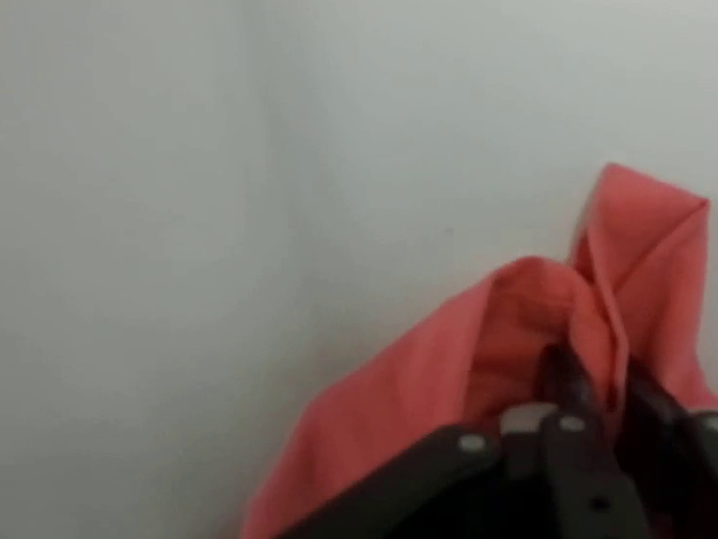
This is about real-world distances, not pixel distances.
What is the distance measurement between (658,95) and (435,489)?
106mm

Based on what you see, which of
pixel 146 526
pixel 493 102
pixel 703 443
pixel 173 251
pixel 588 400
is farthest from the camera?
pixel 146 526

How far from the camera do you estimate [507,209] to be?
17.1 centimetres

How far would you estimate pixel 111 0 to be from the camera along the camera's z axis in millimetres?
173

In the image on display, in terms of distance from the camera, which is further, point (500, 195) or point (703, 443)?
point (500, 195)

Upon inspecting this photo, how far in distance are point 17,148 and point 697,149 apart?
6.37 inches

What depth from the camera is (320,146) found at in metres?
0.174

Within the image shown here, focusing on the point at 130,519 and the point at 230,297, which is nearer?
the point at 230,297

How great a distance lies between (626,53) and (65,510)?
195mm

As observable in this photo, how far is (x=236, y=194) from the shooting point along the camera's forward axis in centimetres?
18.1

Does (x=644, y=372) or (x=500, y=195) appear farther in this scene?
(x=500, y=195)

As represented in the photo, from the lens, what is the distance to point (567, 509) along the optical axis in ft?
0.305

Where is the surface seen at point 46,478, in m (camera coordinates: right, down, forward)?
(-0.087, 0.060, 0.215)

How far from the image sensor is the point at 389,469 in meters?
0.113

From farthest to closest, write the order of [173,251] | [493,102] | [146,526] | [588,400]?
[146,526] > [173,251] > [493,102] > [588,400]

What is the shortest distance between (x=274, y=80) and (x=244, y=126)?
0.013 metres

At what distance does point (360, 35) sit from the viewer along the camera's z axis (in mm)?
166

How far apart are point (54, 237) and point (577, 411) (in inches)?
5.36

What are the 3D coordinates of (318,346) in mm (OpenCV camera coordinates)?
(-10, 20, 190)

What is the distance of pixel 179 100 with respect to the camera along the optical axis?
0.177m

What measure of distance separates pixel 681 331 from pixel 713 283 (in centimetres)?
2.3

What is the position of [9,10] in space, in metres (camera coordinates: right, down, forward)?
(-0.078, -0.058, 0.178)

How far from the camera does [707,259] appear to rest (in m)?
0.166
